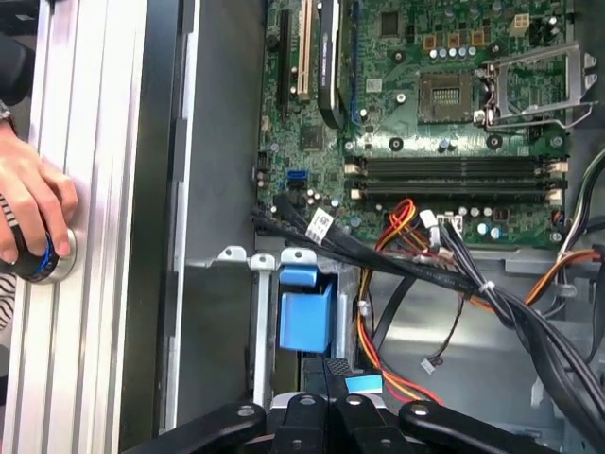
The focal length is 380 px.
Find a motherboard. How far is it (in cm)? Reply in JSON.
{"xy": [379, 87], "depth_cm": 31.6}
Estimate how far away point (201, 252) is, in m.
0.22
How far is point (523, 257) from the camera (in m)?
0.29
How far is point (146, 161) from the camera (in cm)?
18.5
